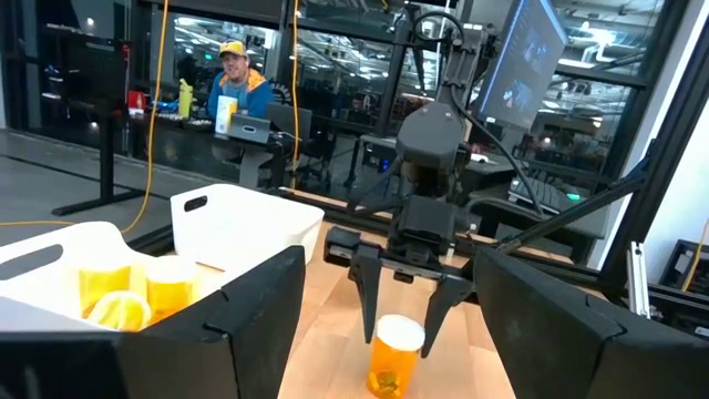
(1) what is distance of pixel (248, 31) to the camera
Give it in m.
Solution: 3.43
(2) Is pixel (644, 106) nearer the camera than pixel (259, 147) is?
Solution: no
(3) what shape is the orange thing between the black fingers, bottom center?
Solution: cylinder
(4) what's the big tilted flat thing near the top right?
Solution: a monitor
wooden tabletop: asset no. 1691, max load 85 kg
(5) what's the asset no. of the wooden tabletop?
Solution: 1691
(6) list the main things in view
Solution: pill bottles, white bins, robot gripper, man, monitor
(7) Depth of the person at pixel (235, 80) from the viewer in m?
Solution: 2.49
